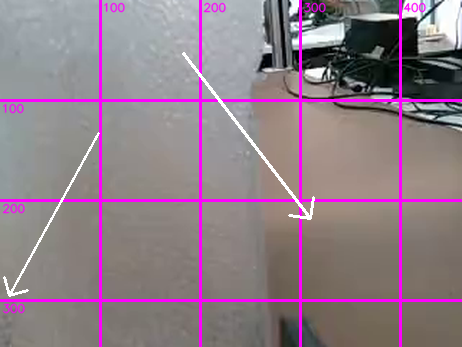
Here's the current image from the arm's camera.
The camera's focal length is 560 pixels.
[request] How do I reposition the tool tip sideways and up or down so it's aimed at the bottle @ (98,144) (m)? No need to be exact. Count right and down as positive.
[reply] 0.00, -0.06
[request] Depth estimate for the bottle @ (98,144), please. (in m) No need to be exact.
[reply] 0.11
